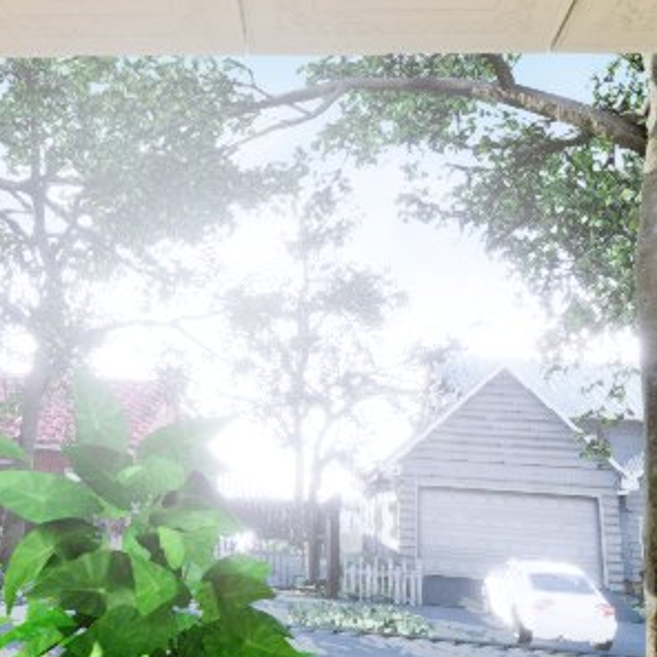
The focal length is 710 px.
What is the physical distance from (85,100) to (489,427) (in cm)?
1463

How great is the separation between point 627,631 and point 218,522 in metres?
17.1

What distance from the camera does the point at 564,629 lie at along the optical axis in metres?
14.4

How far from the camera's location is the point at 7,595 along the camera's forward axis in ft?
9.29

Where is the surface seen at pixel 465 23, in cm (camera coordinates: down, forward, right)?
(-97, 227, 41)

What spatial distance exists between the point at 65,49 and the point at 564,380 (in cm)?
3266

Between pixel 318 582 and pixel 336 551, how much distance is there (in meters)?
0.92

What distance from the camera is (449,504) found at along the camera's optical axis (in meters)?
21.4

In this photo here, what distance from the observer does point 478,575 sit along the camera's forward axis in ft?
68.9

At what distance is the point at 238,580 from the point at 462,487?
20.2 meters

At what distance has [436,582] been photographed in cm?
2021

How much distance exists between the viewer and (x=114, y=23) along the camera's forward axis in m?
2.23

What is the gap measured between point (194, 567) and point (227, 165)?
10.3 meters

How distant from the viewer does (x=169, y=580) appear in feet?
6.50

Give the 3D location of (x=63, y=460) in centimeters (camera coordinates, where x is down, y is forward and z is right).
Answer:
(474, 2490, -973)

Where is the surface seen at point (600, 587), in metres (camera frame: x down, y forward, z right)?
(7.01, 21.03, 7.22)

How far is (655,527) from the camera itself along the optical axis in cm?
684

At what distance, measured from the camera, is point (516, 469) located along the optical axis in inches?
851
